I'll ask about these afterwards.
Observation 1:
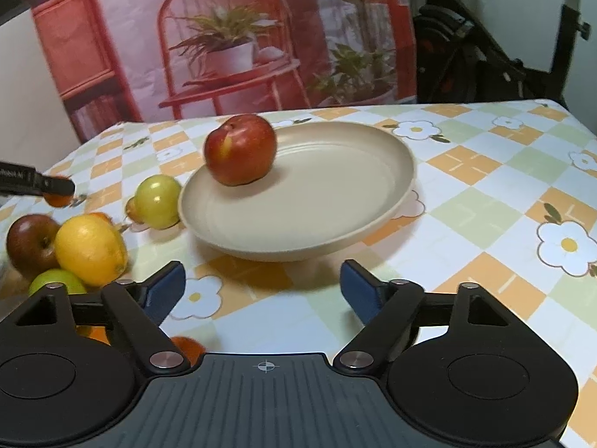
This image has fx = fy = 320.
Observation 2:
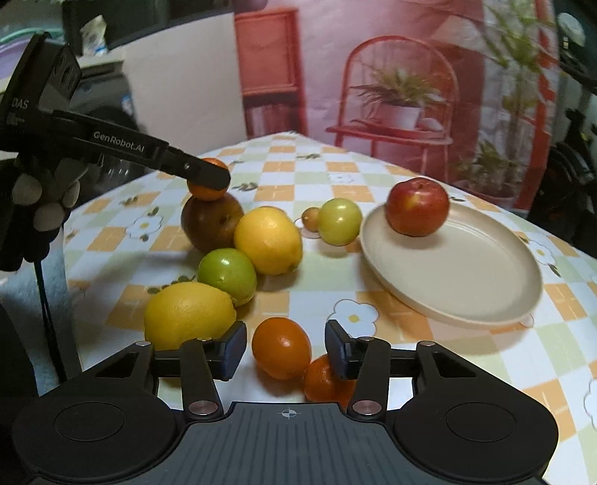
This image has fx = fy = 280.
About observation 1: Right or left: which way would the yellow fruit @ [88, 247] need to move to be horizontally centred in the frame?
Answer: Right.
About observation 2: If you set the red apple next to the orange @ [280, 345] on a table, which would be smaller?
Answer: The orange.
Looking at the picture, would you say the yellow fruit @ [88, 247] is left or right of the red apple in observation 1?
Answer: Left.
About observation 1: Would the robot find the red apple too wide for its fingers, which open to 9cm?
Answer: No.
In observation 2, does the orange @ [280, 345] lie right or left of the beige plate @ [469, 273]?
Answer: Left.
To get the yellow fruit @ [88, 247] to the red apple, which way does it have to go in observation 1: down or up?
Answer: Up.
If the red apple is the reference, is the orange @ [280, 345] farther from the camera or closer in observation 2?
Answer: Closer.
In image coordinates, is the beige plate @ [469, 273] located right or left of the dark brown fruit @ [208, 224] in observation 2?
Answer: Right.
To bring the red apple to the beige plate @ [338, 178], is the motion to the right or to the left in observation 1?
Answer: Right.
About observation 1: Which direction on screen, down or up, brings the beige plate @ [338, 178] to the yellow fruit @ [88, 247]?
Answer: Down.
